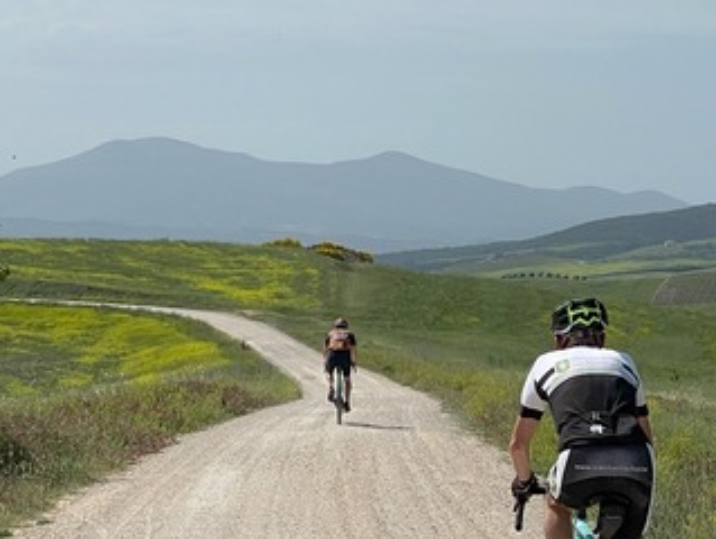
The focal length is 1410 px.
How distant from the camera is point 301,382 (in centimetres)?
4346

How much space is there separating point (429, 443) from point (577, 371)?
54.6 feet

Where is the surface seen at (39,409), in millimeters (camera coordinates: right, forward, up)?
(-5700, 24881, -2511)

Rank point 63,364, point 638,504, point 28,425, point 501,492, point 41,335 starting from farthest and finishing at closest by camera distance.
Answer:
point 41,335 → point 63,364 → point 28,425 → point 501,492 → point 638,504

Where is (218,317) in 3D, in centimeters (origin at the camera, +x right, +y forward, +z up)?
(-732, 7373, -255)

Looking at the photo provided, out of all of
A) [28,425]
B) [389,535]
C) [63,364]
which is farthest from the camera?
[63,364]

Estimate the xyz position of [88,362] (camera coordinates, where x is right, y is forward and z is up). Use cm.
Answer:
(-1115, 5774, -386)

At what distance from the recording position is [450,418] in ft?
96.5

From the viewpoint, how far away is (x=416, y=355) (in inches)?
2164

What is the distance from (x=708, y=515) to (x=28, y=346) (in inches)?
2047

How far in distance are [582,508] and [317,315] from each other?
71941 mm

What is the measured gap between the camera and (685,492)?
15719 millimetres

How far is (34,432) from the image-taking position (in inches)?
842

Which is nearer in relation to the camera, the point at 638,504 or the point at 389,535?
the point at 638,504

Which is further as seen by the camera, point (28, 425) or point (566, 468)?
point (28, 425)

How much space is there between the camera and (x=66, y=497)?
18.0 m

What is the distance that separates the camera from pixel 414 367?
45.2 metres

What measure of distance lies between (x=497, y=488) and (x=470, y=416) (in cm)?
1010

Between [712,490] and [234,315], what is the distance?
61.4 m

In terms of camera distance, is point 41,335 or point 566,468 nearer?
point 566,468

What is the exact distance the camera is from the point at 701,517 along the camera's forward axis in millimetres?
14315

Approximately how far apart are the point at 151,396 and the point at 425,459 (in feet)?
30.2

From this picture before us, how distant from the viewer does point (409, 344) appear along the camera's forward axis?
64.8 m
